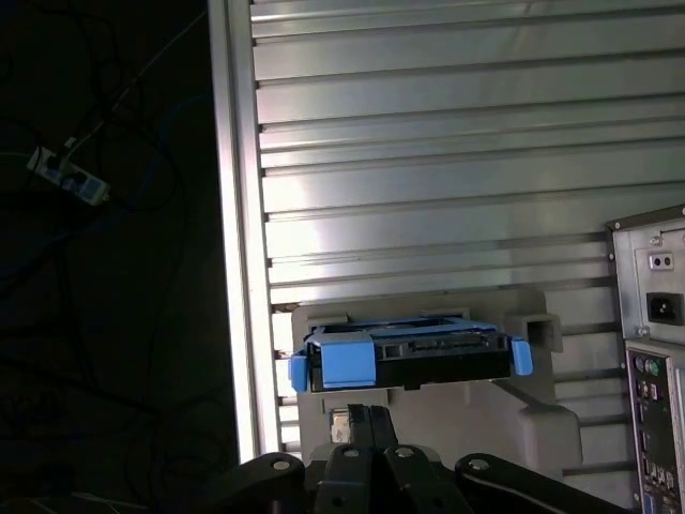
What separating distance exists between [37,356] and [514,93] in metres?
1.35

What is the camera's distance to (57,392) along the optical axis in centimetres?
117.4

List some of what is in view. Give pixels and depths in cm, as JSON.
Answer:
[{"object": "ribbed metal table", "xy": [450, 161], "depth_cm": 37.2}, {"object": "pale grey holder", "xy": [534, 428], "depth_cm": 21.9}, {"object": "case", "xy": [653, 320], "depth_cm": 33.4}]

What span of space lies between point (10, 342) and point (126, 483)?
514 millimetres

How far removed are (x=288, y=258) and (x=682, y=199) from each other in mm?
353

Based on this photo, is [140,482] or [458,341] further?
[140,482]

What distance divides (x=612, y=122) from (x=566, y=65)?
65mm

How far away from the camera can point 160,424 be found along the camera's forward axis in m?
1.18

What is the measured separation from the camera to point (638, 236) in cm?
34.8

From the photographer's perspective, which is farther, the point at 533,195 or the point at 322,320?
the point at 533,195

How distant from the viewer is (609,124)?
37.4cm

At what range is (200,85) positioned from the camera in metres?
1.22

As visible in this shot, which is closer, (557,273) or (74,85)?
(557,273)

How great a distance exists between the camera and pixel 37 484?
3.838 ft

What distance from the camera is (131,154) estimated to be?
1.21 meters

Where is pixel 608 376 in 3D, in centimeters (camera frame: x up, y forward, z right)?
(-9.9, 36.3, 23.1)

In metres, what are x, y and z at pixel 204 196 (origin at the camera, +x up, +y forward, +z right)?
(0.189, 1.204, -0.392)

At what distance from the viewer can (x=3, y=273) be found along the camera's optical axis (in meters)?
1.18
